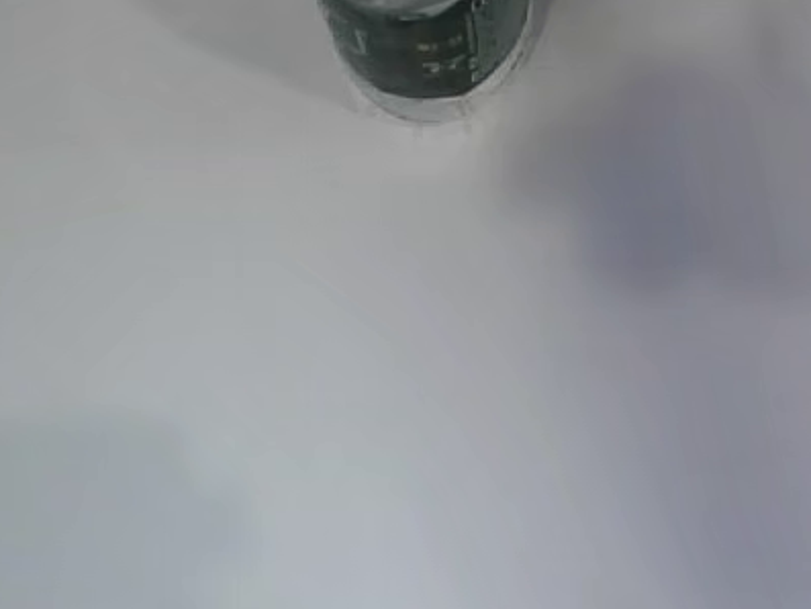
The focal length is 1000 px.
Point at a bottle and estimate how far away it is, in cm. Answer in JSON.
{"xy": [421, 50], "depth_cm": 26.2}
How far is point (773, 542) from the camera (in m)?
0.302
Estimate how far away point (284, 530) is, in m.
0.322
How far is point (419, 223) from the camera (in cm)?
32.2
